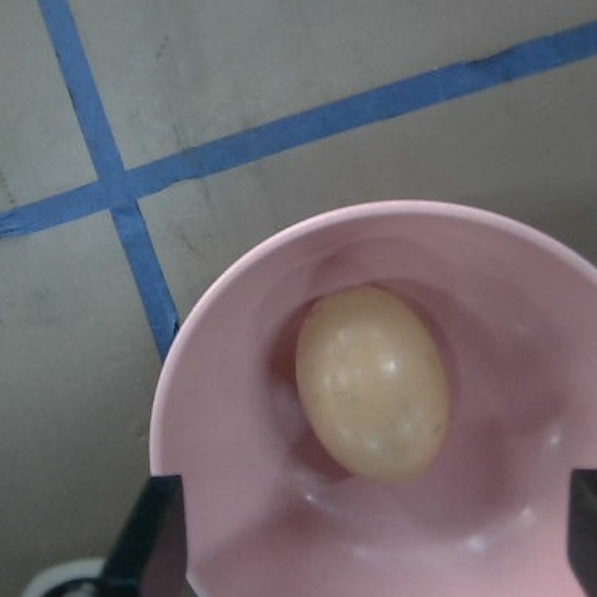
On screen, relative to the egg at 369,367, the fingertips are lower.
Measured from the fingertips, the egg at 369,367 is 40 mm away.
